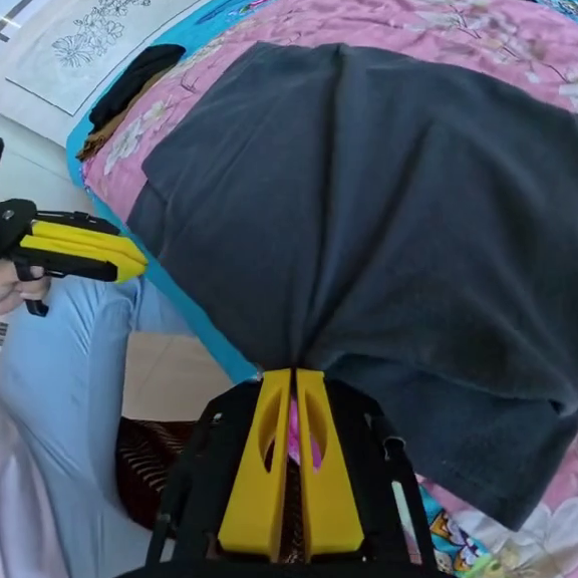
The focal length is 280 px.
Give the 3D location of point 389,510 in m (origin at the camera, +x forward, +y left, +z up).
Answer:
(0.051, -0.026, -0.052)

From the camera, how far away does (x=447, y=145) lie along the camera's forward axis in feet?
0.620

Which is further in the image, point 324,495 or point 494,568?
point 494,568

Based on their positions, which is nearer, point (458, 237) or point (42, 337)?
point (458, 237)

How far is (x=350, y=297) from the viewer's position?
0.609 ft

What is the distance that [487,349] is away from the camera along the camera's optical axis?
13.9 cm

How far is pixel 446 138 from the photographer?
0.190 meters

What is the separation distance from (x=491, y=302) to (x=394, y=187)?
106mm

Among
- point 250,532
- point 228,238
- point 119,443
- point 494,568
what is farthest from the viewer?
point 119,443

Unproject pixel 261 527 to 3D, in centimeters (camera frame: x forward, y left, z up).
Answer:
(4.8, 0.7, -5.3)

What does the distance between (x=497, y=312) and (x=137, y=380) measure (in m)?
1.354

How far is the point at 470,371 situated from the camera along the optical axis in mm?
140

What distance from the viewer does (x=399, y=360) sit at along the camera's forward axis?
0.160 m

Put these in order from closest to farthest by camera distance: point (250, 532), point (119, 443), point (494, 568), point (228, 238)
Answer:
point (250, 532) < point (494, 568) < point (228, 238) < point (119, 443)

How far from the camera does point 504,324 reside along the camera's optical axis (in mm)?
140

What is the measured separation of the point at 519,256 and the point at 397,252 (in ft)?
0.272

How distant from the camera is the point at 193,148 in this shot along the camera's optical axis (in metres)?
0.318

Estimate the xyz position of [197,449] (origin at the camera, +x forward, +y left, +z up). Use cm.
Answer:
(7.2, 2.8, -4.6)

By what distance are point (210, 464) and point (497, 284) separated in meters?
0.183

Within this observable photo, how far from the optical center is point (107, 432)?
300 millimetres

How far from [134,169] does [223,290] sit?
326mm

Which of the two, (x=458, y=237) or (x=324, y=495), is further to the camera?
(x=458, y=237)

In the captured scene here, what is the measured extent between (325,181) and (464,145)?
0.367ft
